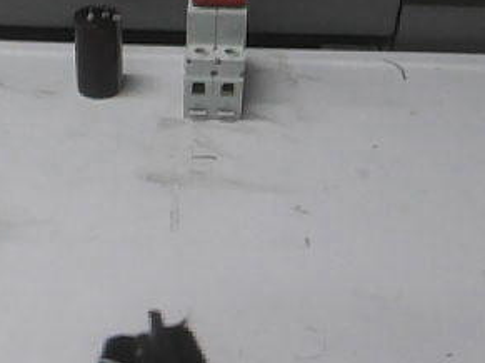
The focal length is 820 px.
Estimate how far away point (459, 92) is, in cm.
52.6
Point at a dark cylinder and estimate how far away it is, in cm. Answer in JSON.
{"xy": [97, 24], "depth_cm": 50.1}
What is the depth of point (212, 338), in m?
0.361
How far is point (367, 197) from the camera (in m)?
0.442
